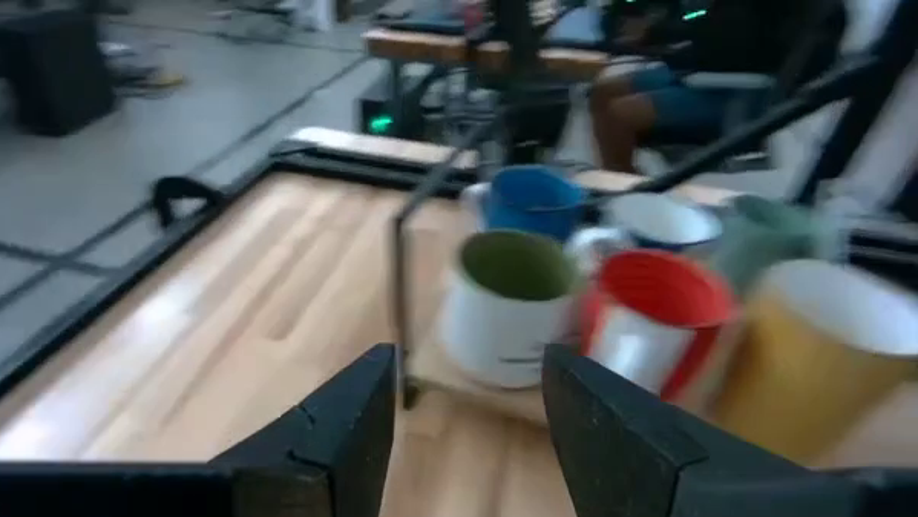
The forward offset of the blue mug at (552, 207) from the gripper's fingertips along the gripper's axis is 30.3 cm.
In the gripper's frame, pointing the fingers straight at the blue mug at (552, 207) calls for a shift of 8.8 cm right and 2.7 cm down.
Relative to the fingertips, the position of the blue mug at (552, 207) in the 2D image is higher.
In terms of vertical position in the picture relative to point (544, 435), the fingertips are further up.
